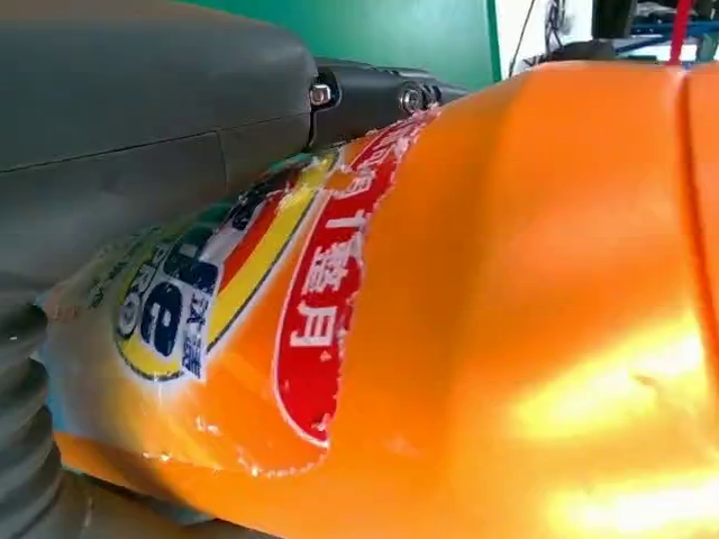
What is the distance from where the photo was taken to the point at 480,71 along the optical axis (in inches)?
27.16

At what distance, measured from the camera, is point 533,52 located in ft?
2.714

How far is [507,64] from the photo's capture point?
0.760 metres

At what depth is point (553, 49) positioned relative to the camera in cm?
90.7
